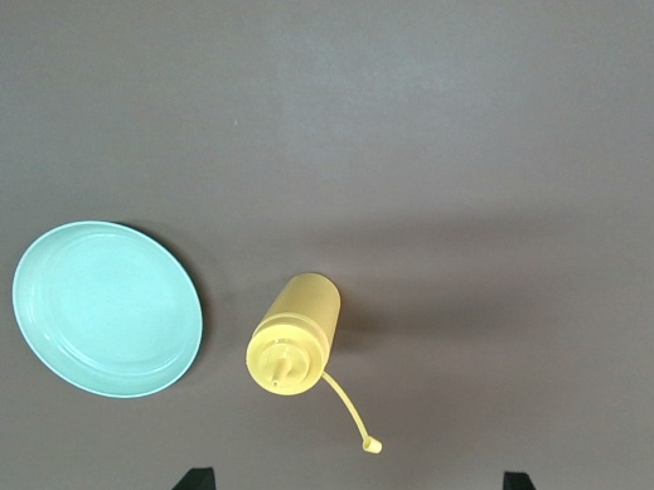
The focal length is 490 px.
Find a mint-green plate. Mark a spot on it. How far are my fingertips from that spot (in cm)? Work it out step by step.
Where the fingertips would meet: at (364, 481), depth ≈ 16.4 cm
Mint-green plate: at (109, 314), depth ≈ 53.5 cm
Forward = object depth - fingertip depth = 53.5 - 16.4 = 37.1 cm
Right of the fingertips ≈ -30.7 cm
Down from the fingertips ≈ -4.9 cm
Straight-line distance = sqrt(forward^2 + right^2 + down^2) = sqrt(37.1^2 + (-30.7)^2 + (-4.9)^2) = 48.4 cm
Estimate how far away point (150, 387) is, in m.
0.548
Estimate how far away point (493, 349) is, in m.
0.555
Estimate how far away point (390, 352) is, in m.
0.556
